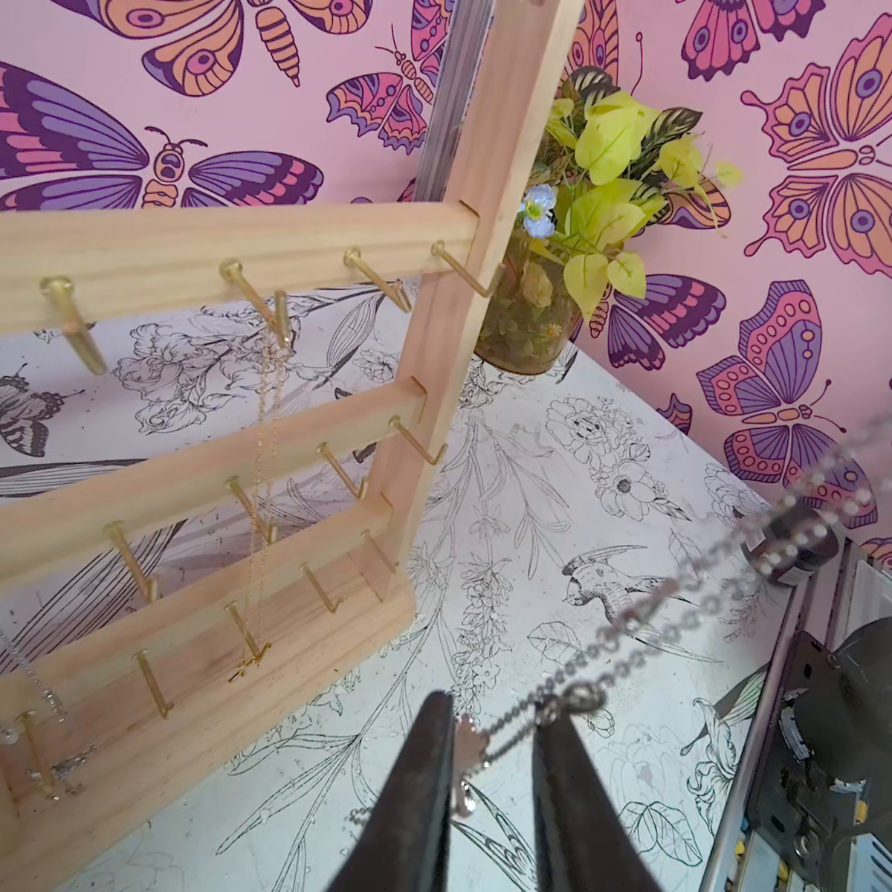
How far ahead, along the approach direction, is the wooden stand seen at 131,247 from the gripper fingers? ~7 centimetres.
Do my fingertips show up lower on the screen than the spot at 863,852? No.
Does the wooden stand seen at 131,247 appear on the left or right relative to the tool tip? Left.
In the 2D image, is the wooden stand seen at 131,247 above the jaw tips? Yes.
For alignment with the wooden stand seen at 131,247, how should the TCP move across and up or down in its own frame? 9 centimetres to the left / 7 centimetres up.
